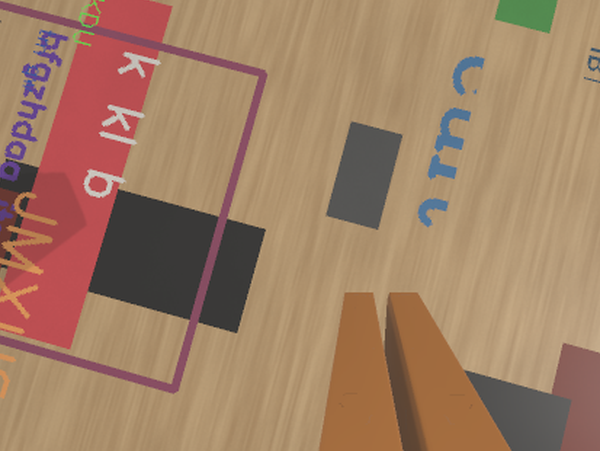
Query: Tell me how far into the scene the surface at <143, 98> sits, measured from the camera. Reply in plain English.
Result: The range from the camera to the surface at <143, 98> is 8.5 inches.
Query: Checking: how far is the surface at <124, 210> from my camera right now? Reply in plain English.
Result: The surface at <124, 210> has a depth from the camera of 8.4 inches.
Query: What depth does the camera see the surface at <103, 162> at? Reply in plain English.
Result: The distance between the lens and the surface at <103, 162> is 8.5 inches.
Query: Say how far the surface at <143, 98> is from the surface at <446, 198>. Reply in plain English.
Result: The real-world distance between the surface at <143, 98> and the surface at <446, 198> is approximately 4.4 inches.
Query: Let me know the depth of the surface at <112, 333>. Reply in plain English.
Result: The picture puts the surface at <112, 333> at a depth of 8.3 inches.
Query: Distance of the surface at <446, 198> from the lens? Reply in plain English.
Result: Relative to the camera, the surface at <446, 198> sits at a depth of 8.4 inches.
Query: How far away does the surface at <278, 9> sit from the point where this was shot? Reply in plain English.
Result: The distance between the lens and the surface at <278, 9> is 8.6 inches.
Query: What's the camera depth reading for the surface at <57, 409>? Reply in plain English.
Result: In this image, the depth of the surface at <57, 409> is roughly 8.3 inches.
